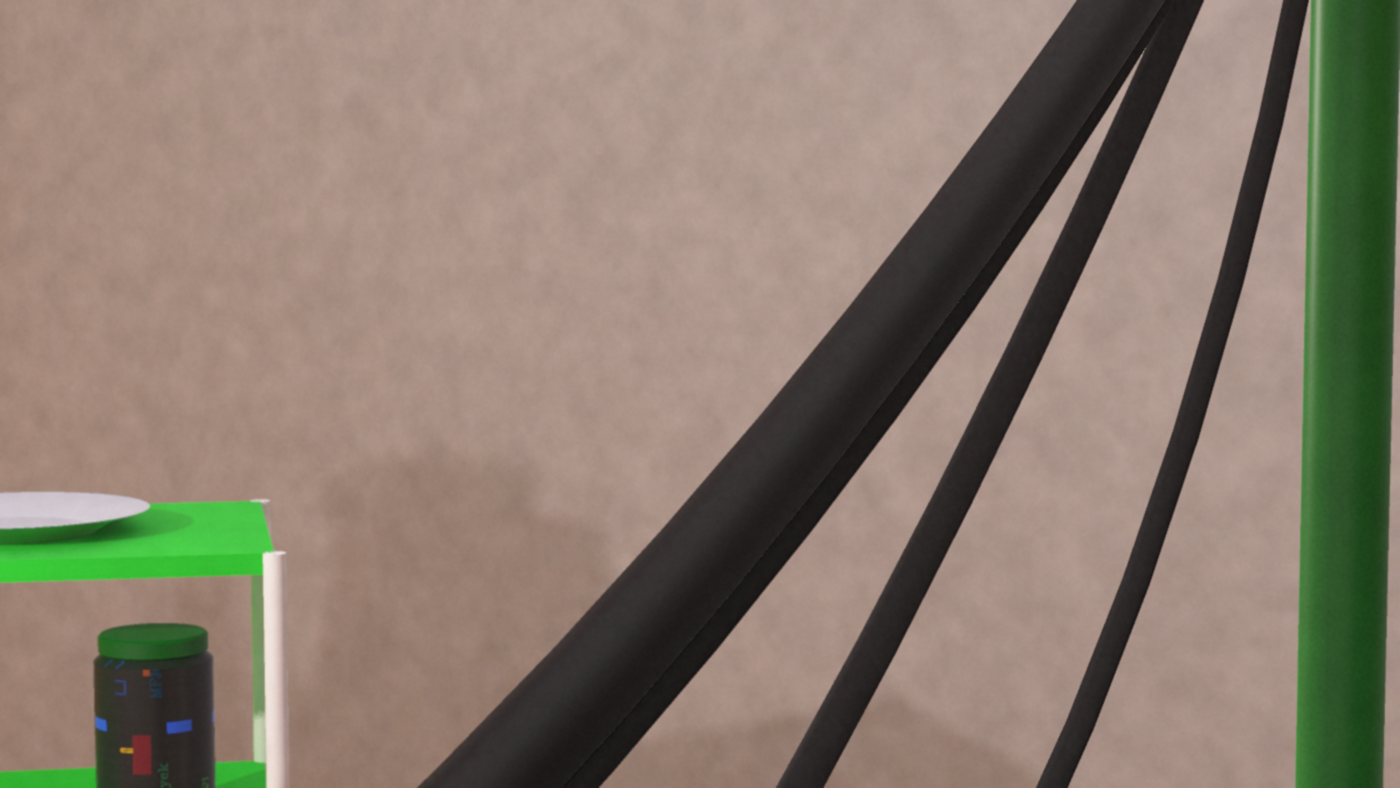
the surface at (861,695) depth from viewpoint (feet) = 1.3
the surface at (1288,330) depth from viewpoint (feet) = 10.5
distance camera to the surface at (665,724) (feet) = 12.3
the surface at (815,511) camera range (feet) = 1.2
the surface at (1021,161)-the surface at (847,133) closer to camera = surface at (1021,161)
